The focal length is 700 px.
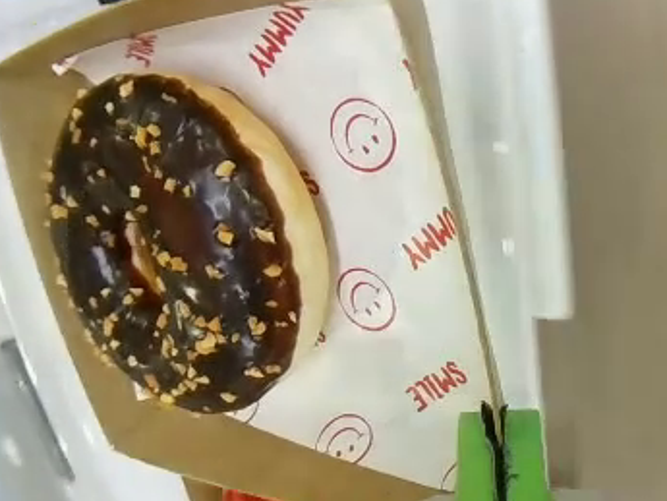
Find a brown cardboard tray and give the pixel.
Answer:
(435, 122)

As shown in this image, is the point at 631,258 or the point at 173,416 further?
the point at 631,258

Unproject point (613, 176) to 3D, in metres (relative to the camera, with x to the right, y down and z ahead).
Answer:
(0.112, -0.030, 0.264)

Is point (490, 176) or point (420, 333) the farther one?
point (490, 176)

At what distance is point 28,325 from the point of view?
373 millimetres

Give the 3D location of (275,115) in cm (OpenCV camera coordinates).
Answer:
(-1.4, -3.2, 16.5)

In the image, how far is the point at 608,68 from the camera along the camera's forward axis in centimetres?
24.9

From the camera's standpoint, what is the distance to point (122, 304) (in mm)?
186

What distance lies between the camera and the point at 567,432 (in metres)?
0.315

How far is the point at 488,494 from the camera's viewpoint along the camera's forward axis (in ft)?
0.407

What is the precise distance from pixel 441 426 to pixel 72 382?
27.4 cm

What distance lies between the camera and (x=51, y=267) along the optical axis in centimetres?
20.6

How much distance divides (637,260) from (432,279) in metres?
0.150

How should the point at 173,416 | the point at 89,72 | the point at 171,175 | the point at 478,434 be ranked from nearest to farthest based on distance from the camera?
the point at 478,434 < the point at 171,175 < the point at 89,72 < the point at 173,416

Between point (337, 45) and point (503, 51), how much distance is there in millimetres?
107

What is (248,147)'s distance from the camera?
153mm

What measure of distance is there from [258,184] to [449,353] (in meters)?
0.062

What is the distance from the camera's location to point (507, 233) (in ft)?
0.908
